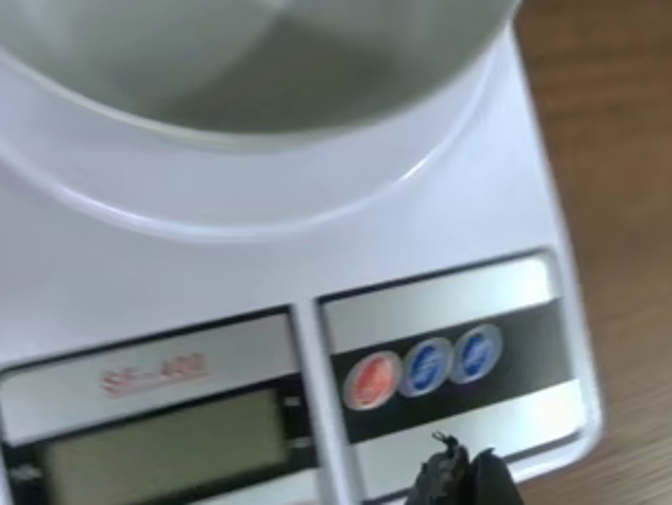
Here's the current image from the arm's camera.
need distance the surface at x=188, y=274 to the surface at x=115, y=14
[centimetres] A rough figure will do. Write numbers in words.
Six centimetres.
Which is more close to camera, the surface at x=666, y=91 or the surface at x=115, y=14?
The surface at x=115, y=14.
Tell me the distance from the camera to the surface at x=188, y=274. [centimetres] A rough figure will do. Write numbers in words.
Eighteen centimetres.
Give an estimate of the distance between the surface at x=437, y=384 and the surface at x=666, y=91. [centimetres] A rough figure will do. Write numbers in words.
Fourteen centimetres.
Work out how far the surface at x=437, y=384 is from the camera's viewpoint. [centimetres] A rough figure will do. Write numbers in words.
Nineteen centimetres.
